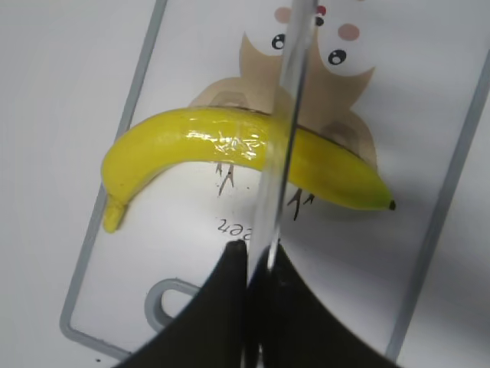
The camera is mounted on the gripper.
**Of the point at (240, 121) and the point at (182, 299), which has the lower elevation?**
The point at (182, 299) is lower.

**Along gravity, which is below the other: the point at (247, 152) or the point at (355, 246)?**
It's the point at (355, 246).

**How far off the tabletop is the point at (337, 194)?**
It's 0.031m up.

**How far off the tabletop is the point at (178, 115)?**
It's 0.034m up.

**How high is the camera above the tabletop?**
The camera is at 0.254m.

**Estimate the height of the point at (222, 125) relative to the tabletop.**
It's 0.036m up.

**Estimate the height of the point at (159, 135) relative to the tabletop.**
It's 0.035m up.

